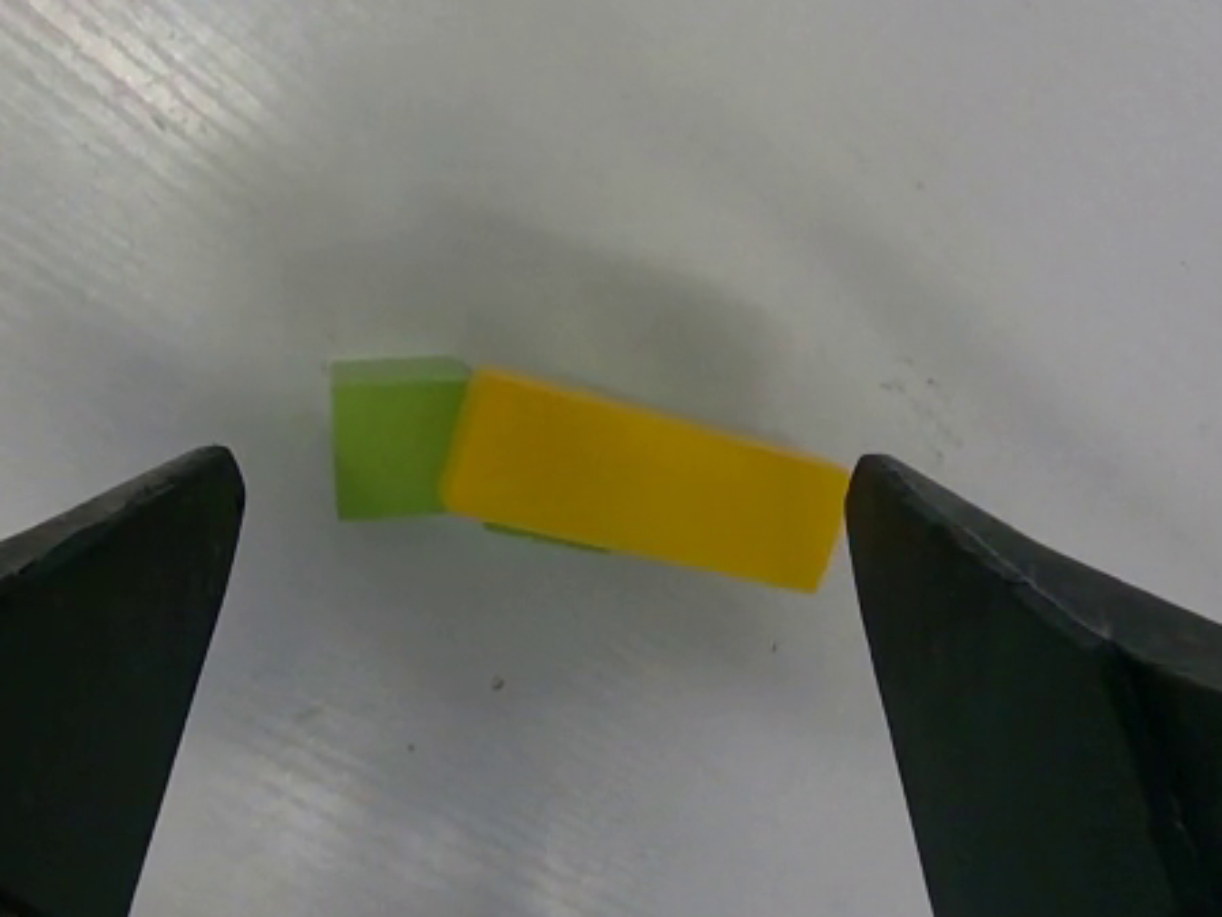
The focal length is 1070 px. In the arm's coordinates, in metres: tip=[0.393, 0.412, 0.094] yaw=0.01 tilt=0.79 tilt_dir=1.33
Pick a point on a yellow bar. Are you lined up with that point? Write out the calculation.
Yellow bar: at (564, 463)
Where the gripper would land if lowered vertically: (495, 426)
Error right in the image ≈ 0.012 m
Error up in the image ≈ -0.008 m
Image right, in the arm's axes = (cos(yaw), sin(yaw)) = (cos(0.01), sin(0.01)) = (1.000, 0.010)
Image up, in the arm's axes = (-sin(yaw), cos(yaw)) = (-0.010, 1.000)
Move = error right × image right + error up × image up = 0.012 × (1.000, 0.010) + (-0.008) × (-0.010, 1.000) = (0.012, -0.008) m
Target = tip + move = (0.393, 0.412) + (0.012, -0.008) = (0.405, 0.404) m
Distance to move = √(0.012² + (-0.008)²) = 0.014 m
Lined up (within 0.02 m)? 0.014 < 0.02, so yes
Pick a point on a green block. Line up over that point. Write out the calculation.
Green block: at (395, 404)
Where the gripper would land if lowered vertically: (495, 426)
Error right in the image ≈ -0.017 m
Error up in the image ≈ 0.002 m
Image right, in the arm's axes = (cos(yaw), sin(yaw)) = (cos(0.01), sin(0.01)) = (1.000, 0.010)
Image up, in the arm's axes = (-sin(yaw), cos(yaw)) = (-0.010, 1.000)
Move = error right × image right + error up × image up = -0.017 × (1.000, 0.010) + 0.002 × (-0.010, 1.000) = (-0.017, 0.002) m
Target = tip + move = (0.393, 0.412) + (-0.017, 0.002) = (0.376, 0.414) m
Distance to move = √((-0.017)² + 0.002²) = 0.017 m
Lined up before moving (within 0.02 m)? 0.017 < 0.02, so yes
